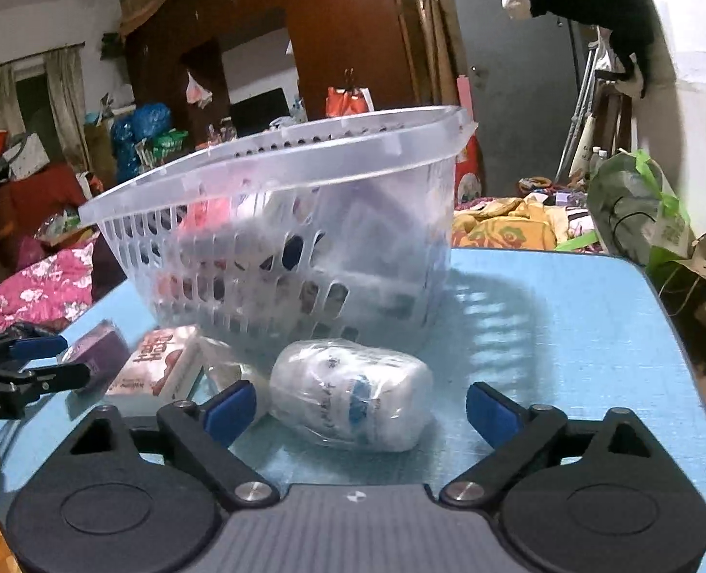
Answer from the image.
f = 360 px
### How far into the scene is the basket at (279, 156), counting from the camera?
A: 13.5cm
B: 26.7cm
A: 13.5cm

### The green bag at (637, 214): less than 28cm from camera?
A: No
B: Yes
A: No

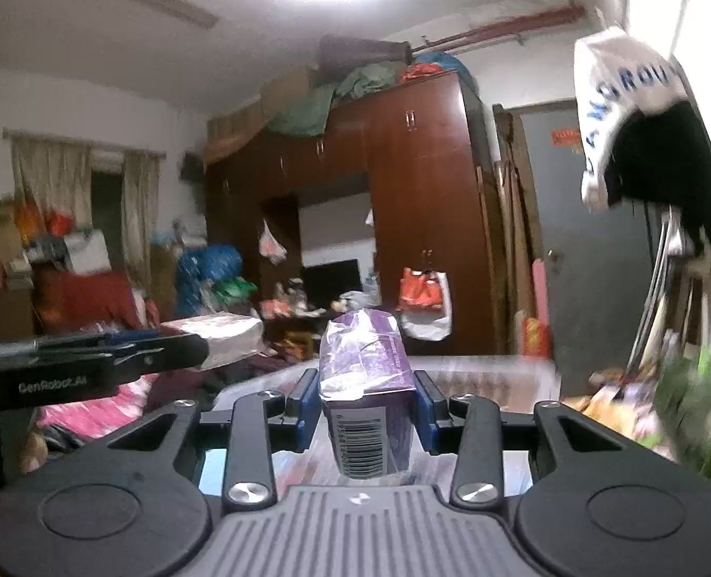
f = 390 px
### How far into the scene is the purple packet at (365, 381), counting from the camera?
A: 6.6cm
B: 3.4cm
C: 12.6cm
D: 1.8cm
C: 12.6cm

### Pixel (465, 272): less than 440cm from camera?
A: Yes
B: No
A: Yes

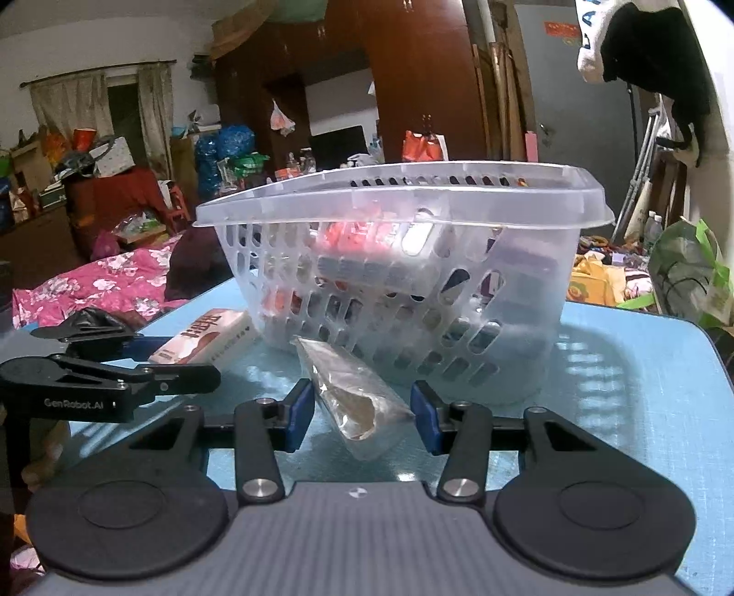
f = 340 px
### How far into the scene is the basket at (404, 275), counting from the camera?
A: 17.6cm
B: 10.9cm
A: 17.6cm

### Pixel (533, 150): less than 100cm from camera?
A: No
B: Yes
A: No

